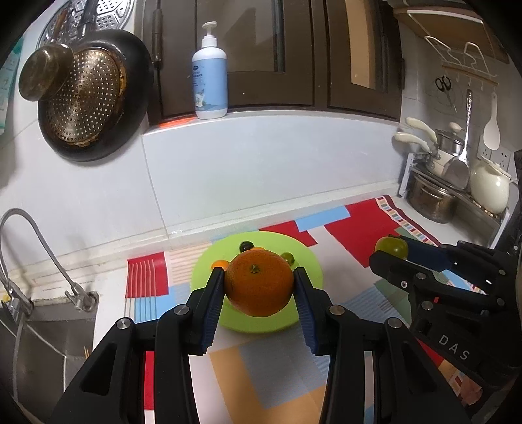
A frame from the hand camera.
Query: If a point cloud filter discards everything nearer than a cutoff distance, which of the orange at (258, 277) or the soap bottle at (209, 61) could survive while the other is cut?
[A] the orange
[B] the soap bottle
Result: B
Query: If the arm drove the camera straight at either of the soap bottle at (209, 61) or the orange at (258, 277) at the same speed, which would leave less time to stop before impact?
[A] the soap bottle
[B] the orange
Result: B
